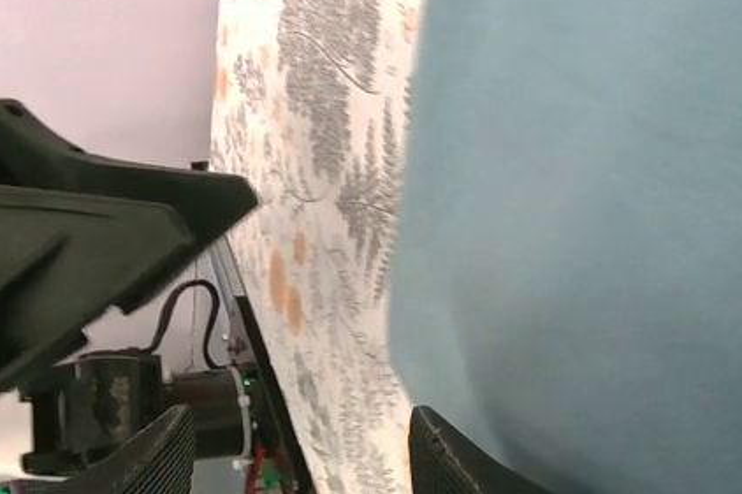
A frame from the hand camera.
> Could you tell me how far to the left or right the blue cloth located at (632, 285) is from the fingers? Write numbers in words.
Right: fifty-four millimetres.
